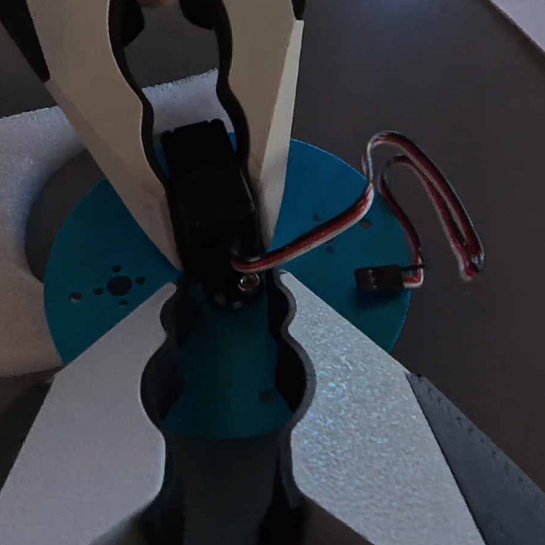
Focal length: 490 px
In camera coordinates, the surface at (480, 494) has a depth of 7.2cm.
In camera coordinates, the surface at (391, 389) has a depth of 9.2cm.
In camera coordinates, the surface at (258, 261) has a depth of 13.8cm.
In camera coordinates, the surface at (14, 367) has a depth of 15.4cm.
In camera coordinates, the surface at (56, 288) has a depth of 15.6cm.
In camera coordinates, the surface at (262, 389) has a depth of 13.7cm.
